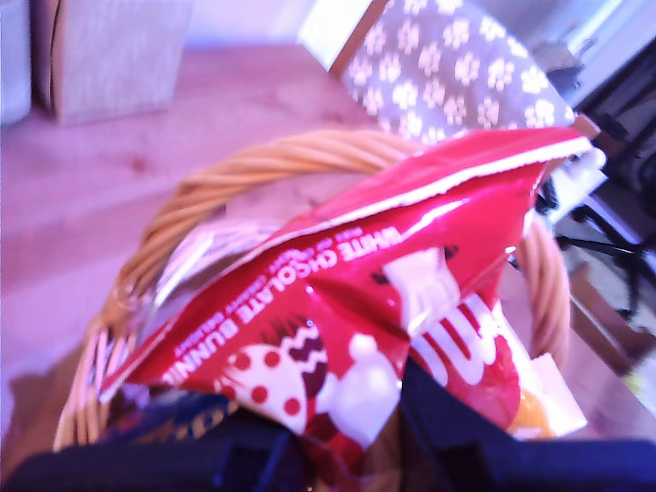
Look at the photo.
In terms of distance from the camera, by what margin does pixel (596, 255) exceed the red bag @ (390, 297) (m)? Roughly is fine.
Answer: The difference in camera distance, pixel (596, 255) minus the red bag @ (390, 297), is 2.36 m.
